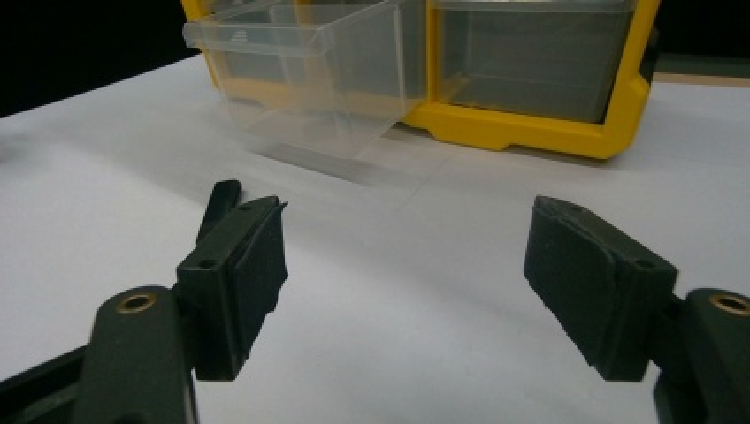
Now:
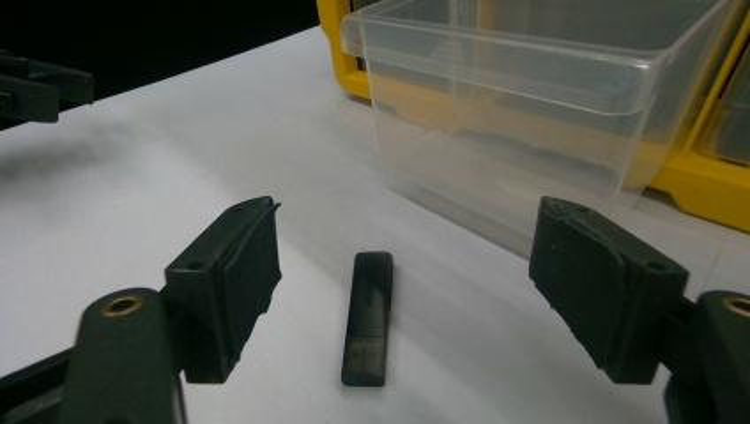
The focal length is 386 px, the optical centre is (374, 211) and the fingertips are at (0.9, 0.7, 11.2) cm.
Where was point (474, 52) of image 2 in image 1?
[253, 35]
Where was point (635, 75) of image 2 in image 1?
[315, 33]
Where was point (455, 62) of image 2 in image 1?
[242, 42]
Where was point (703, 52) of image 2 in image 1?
[390, 28]
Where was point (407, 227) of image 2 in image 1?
[257, 169]
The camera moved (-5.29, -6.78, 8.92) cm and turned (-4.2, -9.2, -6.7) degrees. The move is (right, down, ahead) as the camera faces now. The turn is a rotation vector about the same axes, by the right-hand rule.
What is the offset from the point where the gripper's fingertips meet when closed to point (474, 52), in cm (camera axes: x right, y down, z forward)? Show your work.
In image 1: (253, 35)
Lens distortion: small
Corrected for the turn = (253, 35) rotated by (4.2, 9.2, 6.7) degrees = (338, -3)
Disparity in x = 338 - 474 = -136 px
Pixels from centre = 338 - 374 = -36 px
Depth = (focal length * move right - pixels from centre * move ahead) / disparity = (386 * (-5.29) - (-36) * 8.92) / (-136) = (-2041.94 - (-321.12)) / (-136) = -1720.82 / (-136) = 12.7 cm
Right of the camera = (x - centre x) * depth / focal length = (474 - 374) * 12.7 / 386 = 3.3 cm
Down from the camera = (y - centre y) * depth / focal length = (52 - 211) * 12.7 / 386 = -5.2 cm
Offset = (right, down, depth) - fingertips = (3.3, -5.2, 12.7) - (0.9, 0.7, 11.2) = (2.4, -5.9, 1.5) cm
Would closing now pinch that exact spot? no
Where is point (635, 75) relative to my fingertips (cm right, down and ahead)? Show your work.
In image 1: (315, 33)
Lens distortion: small
Corrected for the turn = (315, 33) rotated by (4.2, 9.2, 6.7) degrees = (400, -3)
Disparity in x = 400 - 635 = -235 px
Pixels from centre = 400 - 374 = 26 px
Depth = (focal length * move right - pixels from centre * move ahead) / disparity = (386 * (-5.29) - 26 * 8.92) / (-235) = (-2041.94 - 231.92) / (-235) = -2273.86 / (-235) = 9.7 cm
Right of the camera = (x - centre x) * depth / focal length = (635 - 374) * 9.7 / 386 = 6.6 cm
Down from the camera = (y - centre y) * depth / focal length = (75 - 211) * 9.7 / 386 = -3.4 cm
Offset = (right, down, depth) - fingertips = (6.6, -3.4, 9.7) - (0.9, 0.7, 11.2) = (5.7, -4.1, -1.5) cm
Would closing now pinch that exact spot? no
